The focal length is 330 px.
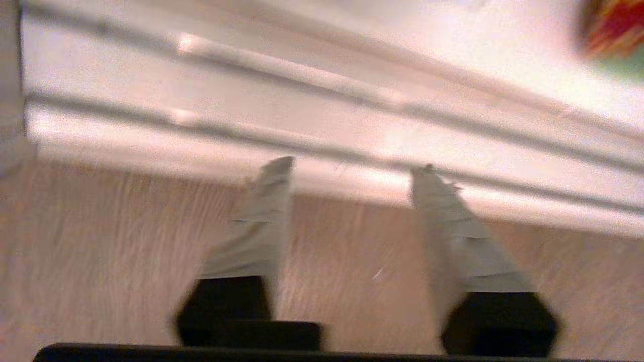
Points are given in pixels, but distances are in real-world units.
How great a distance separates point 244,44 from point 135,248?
0.648ft

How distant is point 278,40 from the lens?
0.187 meters

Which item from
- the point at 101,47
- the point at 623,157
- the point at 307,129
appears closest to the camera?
the point at 101,47

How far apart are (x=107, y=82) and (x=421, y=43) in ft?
0.607

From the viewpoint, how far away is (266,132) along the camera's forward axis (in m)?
0.207

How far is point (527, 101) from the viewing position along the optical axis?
25.2cm

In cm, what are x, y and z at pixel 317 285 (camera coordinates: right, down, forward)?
(-0.6, 10.7, 34.6)

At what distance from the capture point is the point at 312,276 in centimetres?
33.9

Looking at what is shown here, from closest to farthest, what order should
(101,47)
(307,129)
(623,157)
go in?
(101,47), (307,129), (623,157)

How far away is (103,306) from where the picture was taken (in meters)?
0.284

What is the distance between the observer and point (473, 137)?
254 millimetres

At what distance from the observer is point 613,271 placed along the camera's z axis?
0.513 m

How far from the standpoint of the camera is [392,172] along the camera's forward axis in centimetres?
24.6

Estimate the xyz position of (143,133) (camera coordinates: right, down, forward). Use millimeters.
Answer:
(-103, -30, 188)

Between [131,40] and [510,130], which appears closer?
[131,40]

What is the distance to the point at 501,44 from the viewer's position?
0.732 ft

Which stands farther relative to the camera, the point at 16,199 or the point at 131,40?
the point at 16,199

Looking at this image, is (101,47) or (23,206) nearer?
(101,47)

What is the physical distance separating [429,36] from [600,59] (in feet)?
0.487

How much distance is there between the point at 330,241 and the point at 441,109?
0.166 meters

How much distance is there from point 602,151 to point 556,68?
0.385 ft

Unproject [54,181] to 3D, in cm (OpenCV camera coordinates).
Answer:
(-19.8, -0.3, 23.9)

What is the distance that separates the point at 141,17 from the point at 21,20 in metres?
0.051
